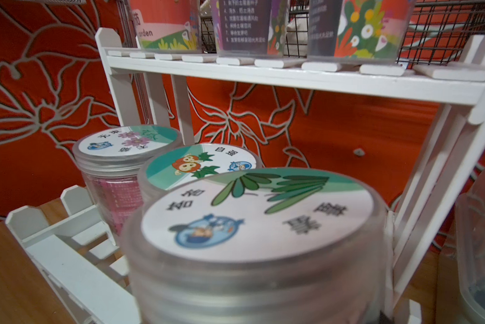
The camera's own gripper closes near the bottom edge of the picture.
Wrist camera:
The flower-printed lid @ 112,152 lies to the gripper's left.
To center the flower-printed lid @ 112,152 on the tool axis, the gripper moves 4.7 in to the left and 1.4 in up.
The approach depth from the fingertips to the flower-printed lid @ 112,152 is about 3.6 in.
